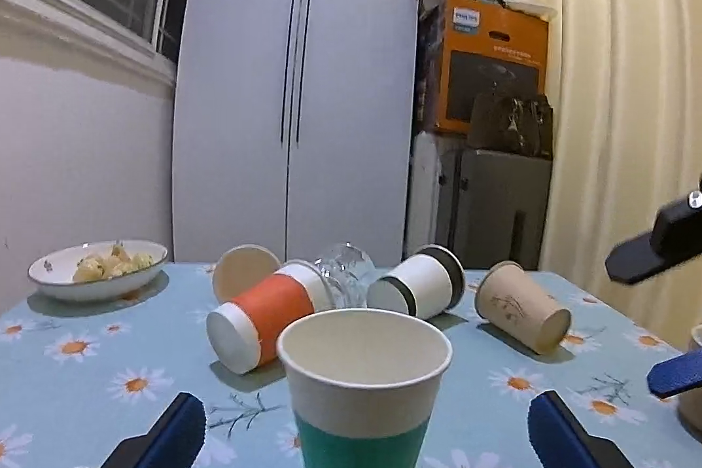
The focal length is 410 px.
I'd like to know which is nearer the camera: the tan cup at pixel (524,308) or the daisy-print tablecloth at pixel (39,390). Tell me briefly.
I'd say the daisy-print tablecloth.

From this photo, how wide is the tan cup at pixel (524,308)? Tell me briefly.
That'd be about 2.3 inches.

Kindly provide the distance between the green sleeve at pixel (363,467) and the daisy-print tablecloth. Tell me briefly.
About 10.5 inches, straight-line.

